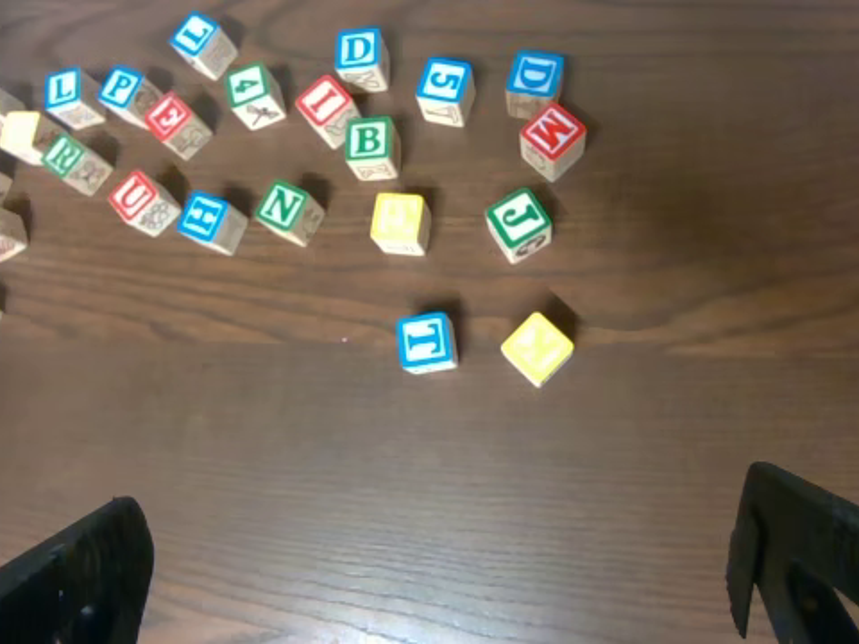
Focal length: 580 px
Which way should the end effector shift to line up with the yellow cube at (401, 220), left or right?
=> To bring the tool in line with the yellow cube at (401, 220), nudge it left.
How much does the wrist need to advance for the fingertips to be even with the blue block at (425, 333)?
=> Looking down the gripper's axis, the fingertips are behind the blue block at (425, 333) by 236 millimeters.
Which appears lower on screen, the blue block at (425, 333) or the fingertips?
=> In the picture, the fingertips appear lower than the blue block at (425, 333).
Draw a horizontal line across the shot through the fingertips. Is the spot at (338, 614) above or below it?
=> The spot at (338, 614) appears below the fingertips in the shot.
